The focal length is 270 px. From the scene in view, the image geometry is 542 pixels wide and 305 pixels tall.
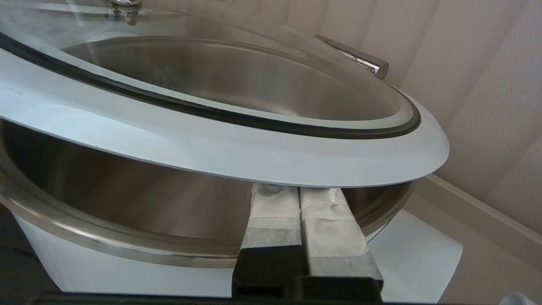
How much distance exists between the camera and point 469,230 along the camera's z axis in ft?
1.10

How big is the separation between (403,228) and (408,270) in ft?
0.10

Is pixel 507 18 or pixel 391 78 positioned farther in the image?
pixel 391 78

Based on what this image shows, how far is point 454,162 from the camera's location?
0.35m

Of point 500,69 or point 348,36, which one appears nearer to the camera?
point 500,69

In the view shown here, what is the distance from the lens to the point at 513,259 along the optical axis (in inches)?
12.16

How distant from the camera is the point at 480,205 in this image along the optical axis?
33.3 cm

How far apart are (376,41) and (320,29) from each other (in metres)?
0.09

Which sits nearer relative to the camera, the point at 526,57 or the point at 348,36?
the point at 526,57

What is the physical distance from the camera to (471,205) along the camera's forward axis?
0.33 metres

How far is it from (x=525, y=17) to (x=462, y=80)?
0.07m

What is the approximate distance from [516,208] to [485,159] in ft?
0.22

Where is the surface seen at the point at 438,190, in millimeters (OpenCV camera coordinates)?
(218, 48, 354)

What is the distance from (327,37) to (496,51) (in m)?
0.21

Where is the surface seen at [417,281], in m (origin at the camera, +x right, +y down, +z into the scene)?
(0.080, 0.070, 0.149)

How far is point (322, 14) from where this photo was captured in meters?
0.40

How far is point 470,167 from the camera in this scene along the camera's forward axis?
0.34 meters

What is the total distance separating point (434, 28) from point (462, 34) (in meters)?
0.03

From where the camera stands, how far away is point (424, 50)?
1.088 ft

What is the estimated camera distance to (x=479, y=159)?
1.072 ft

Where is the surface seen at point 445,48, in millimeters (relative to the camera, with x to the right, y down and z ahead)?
(203, -123, 316)
